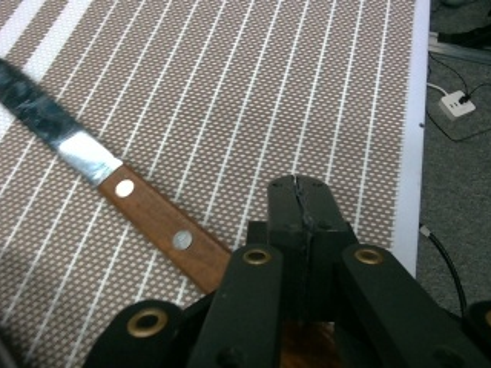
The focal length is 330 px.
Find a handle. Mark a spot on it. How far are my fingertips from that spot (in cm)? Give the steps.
Where the fingertips would meet: at (293, 203), depth ≈ 11.2 cm
Handle: at (186, 243), depth ≈ 10.7 cm
Forward = object depth - fingertip depth = 10.7 - 11.2 = -0.5 cm
Right of the fingertips ≈ -3.5 cm
Down from the fingertips ≈ 1.3 cm
Total distance = √(forward² + right² + down²) = √((-0.5)² + (-3.5)² + 1.3²) = 3.8 cm
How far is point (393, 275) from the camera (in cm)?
6.4
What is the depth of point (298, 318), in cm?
7.8
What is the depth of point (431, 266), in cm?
73.6
